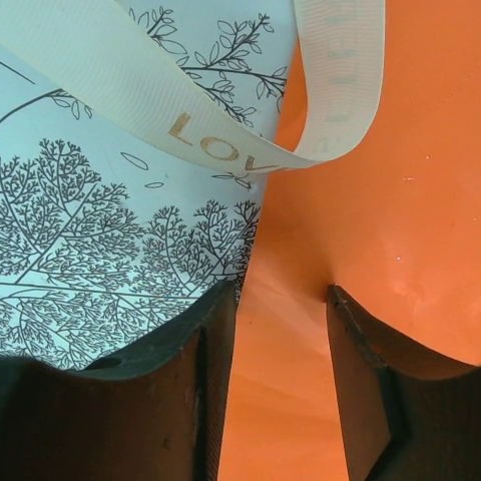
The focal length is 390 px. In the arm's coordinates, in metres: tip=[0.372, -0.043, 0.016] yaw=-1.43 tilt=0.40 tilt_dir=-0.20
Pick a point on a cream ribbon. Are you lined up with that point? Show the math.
Cream ribbon: pixel (112, 67)
Spot straight below the gripper: (278, 282)
Offset right in the picture ≈ -0.045 m
Offset up in the picture ≈ 0.080 m
Picture right, in the arm's axes = (cos(yaw), sin(yaw)) = (cos(-1.43), sin(-1.43)) = (0.140, -0.990)
Picture up, in the arm's axes = (-sin(yaw), cos(yaw)) = (0.990, 0.140)
Move = offset right × picture right + offset up × picture up = -0.045 × (0.140, -0.990) + 0.080 × (0.990, 0.140) = (0.073, 0.056) m
Goal = tip + move = (0.372, -0.043) + (0.073, 0.056) = (0.445, 0.013) m
Length of the move = √(0.073² + 0.056²) = 0.092 m
Lined up (within 0.02 m)? 0.092 ≥ 0.02, so no
